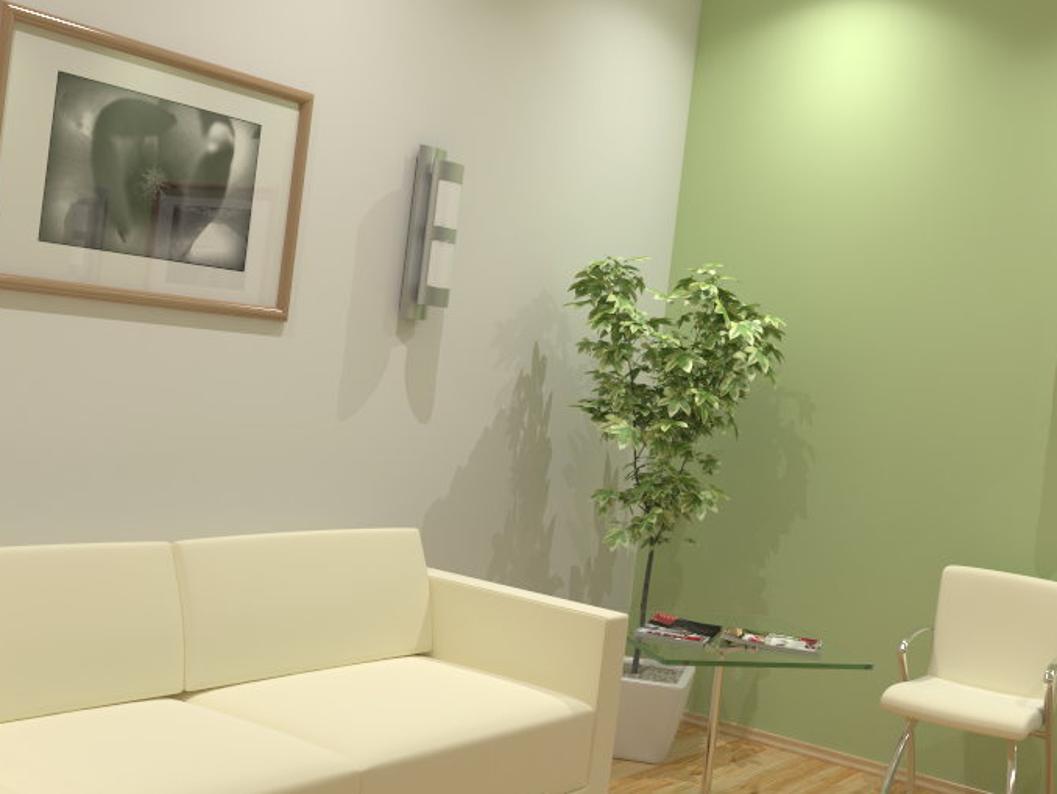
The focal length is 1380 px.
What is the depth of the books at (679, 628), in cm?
455.4
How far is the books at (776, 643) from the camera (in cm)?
457.1
